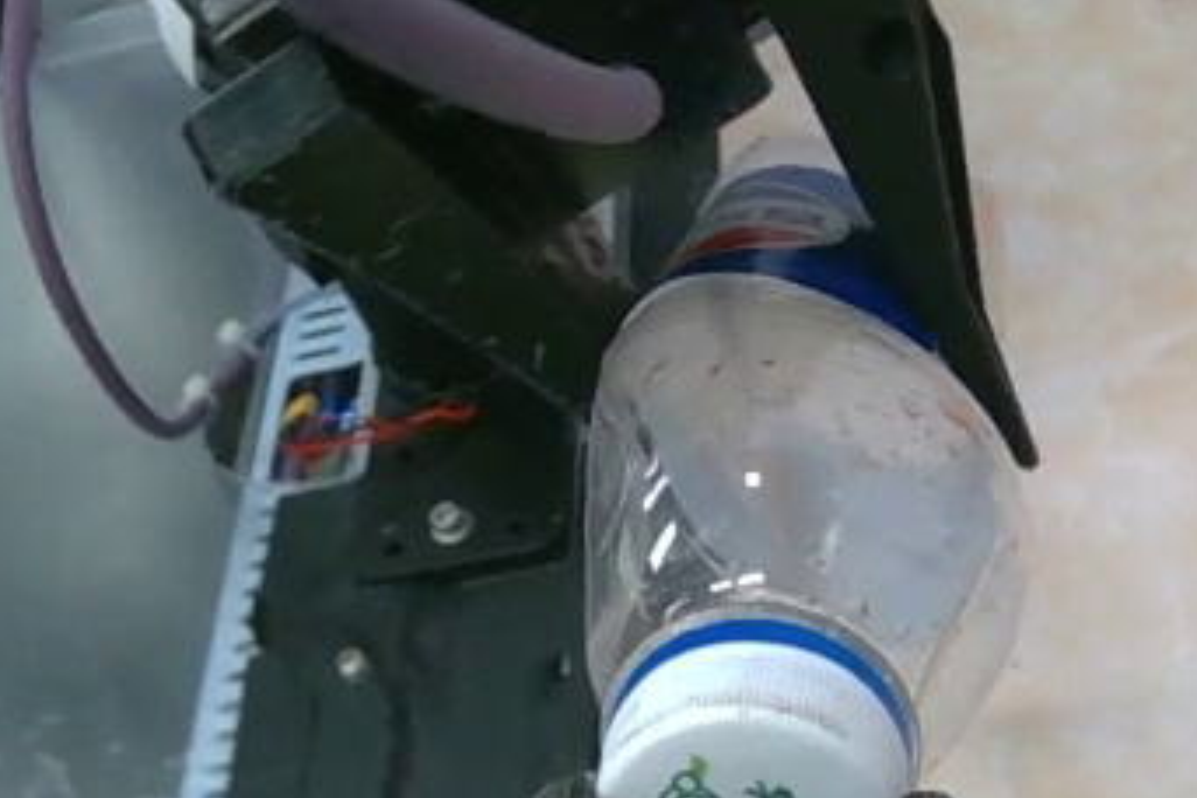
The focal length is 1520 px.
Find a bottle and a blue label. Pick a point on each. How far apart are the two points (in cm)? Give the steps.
Bottle: at (803, 558), depth ~ 17.4 cm
Blue label: at (782, 229), depth ~ 23.8 cm
Offset in the image plane ~ 5.5 cm
Depth offset = 23.8 - 17.4 = 6.4 cm
Total distance = sqrt(offset in the image plane**2 + depth offset**2) = sqrt(5.5**2 + 6.4**2) = 8.4 cm
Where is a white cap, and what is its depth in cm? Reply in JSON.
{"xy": [761, 768], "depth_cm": 13.6}
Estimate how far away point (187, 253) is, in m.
0.599
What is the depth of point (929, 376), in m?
0.205
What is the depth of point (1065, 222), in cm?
50.6
